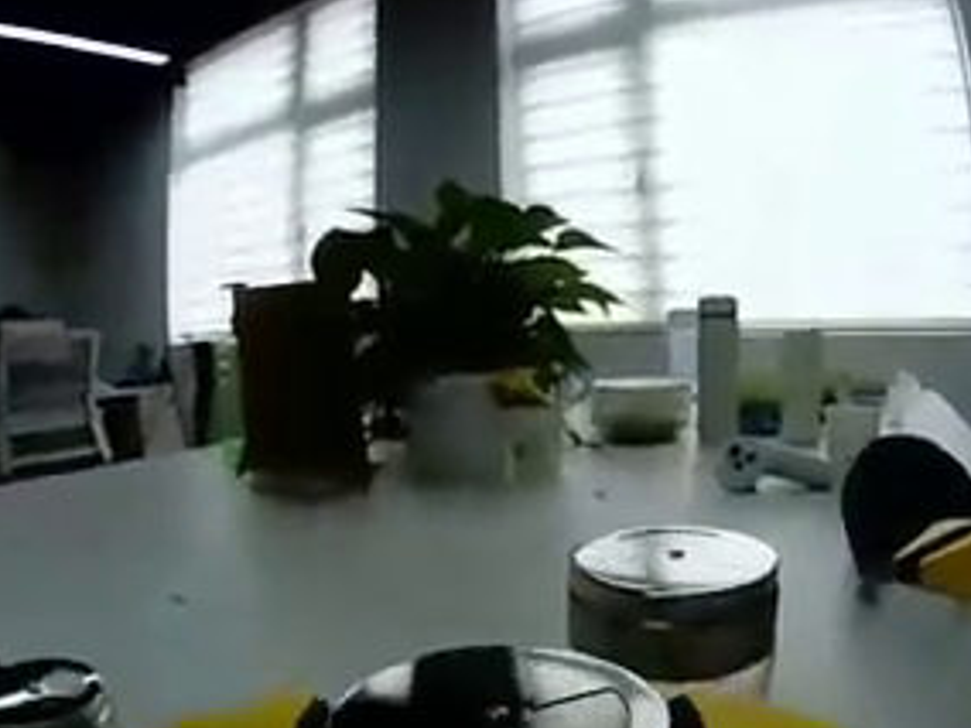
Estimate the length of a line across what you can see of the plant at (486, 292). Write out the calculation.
Physical size: about 31.6 cm
Edges: (355, 298), (604, 287)
Size in pixels = sqrt((604 - 355)^2 + (298 - 287)^2) = 249 px
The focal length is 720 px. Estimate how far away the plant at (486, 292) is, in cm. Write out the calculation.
Distance = focal length * physical size / size in pixels = 720 * 31.6 / 249 = 91.4 cm
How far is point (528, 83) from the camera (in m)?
2.689
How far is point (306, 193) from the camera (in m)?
3.404
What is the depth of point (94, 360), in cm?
265.6
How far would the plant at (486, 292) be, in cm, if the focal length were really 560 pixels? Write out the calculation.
Distance = focal length * physical size / size in pixels = 560 * 31.6 / 249 = 71.1 cm
